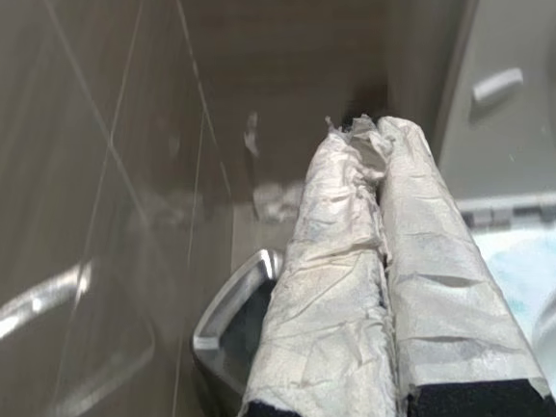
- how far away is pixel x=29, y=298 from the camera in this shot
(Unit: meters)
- Depth: 0.410 m.
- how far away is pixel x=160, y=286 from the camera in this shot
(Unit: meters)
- Depth: 0.718 m.
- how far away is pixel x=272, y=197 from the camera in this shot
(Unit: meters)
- Depth: 1.217 m.
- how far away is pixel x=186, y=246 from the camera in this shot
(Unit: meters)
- Depth: 0.860 m.
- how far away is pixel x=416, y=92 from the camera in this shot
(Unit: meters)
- Depth: 0.629 m.
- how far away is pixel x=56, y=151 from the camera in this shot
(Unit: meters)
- Depth: 0.460 m.
